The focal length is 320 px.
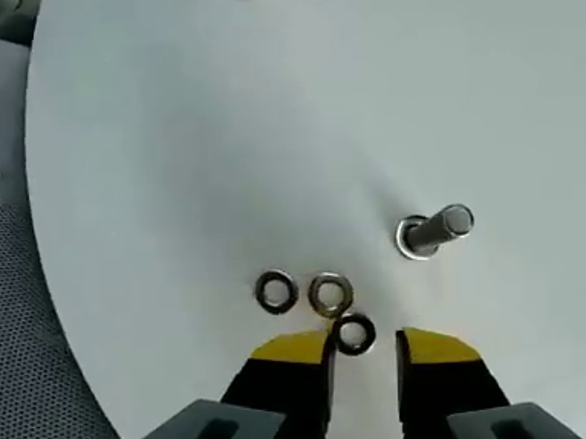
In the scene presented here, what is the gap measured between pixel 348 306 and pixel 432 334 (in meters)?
0.044

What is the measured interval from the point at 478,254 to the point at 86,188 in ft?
0.698

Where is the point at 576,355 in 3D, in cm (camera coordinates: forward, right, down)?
(10.8, 13.9, 7.7)

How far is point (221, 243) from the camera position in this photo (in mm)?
146

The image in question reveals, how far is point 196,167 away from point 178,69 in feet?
0.214

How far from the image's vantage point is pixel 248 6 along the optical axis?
0.550ft

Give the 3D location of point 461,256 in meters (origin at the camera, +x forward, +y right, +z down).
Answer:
(0.128, 0.073, 0.017)

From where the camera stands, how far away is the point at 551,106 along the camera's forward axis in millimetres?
128

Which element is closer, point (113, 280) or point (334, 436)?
point (334, 436)

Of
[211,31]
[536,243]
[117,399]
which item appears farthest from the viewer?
[211,31]

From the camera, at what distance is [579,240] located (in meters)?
0.117

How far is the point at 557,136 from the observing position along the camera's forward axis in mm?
126

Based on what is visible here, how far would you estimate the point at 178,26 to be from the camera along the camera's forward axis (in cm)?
17.4

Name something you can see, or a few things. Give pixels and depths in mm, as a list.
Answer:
- white table (572, 49): 129 mm

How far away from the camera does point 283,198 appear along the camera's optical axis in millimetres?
145

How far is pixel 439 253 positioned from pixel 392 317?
3.5cm

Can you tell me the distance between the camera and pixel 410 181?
13.6cm

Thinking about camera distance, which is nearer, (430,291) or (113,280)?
(430,291)
